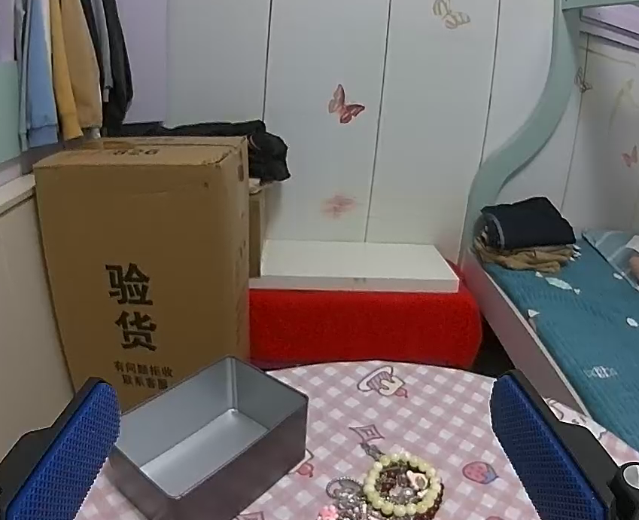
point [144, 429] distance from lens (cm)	34.2
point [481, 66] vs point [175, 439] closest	point [175, 439]
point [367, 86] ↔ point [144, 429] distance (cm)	140.9
